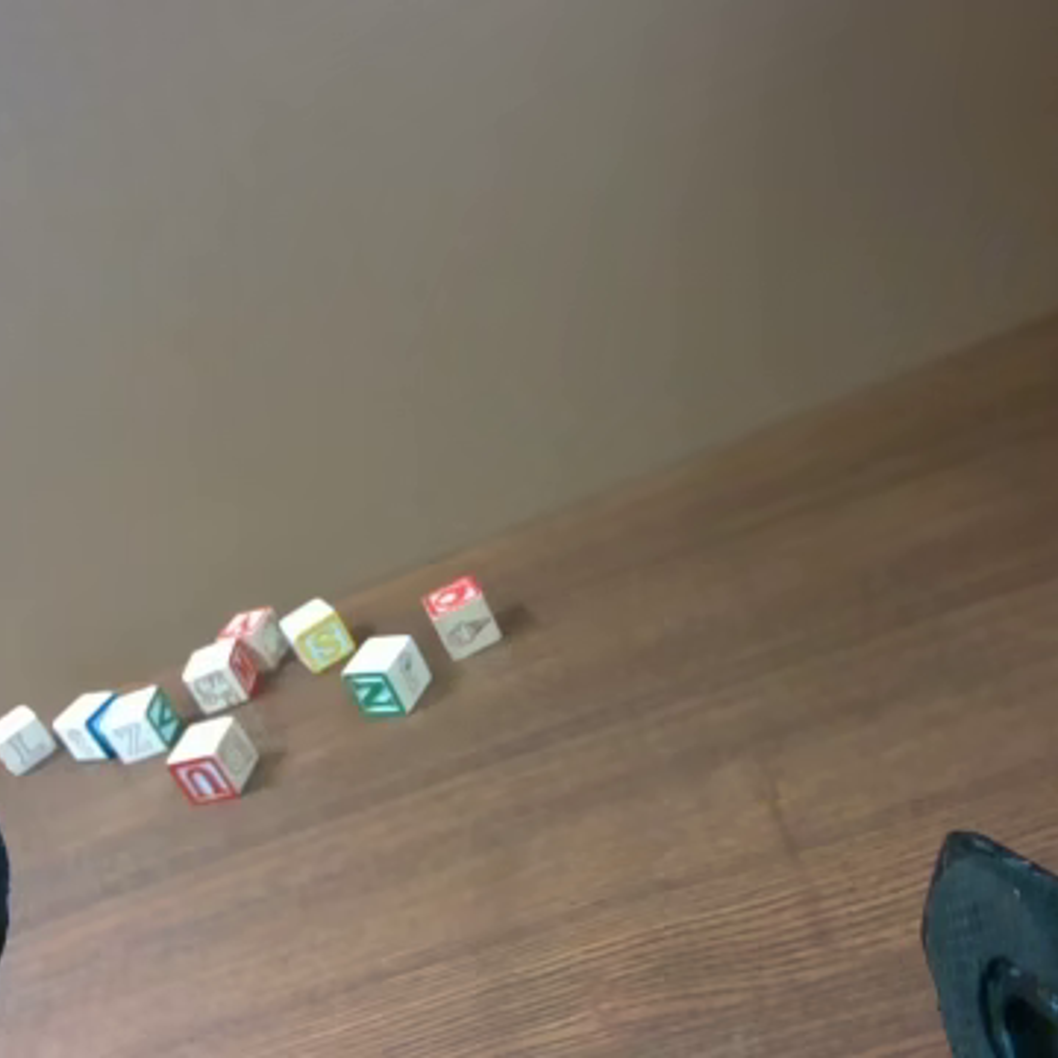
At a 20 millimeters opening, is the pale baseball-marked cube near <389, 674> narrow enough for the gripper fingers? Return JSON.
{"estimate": false}
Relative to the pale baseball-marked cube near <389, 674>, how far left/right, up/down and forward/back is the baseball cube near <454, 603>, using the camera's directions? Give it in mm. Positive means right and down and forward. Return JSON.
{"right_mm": 32, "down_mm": -33, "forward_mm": 27}
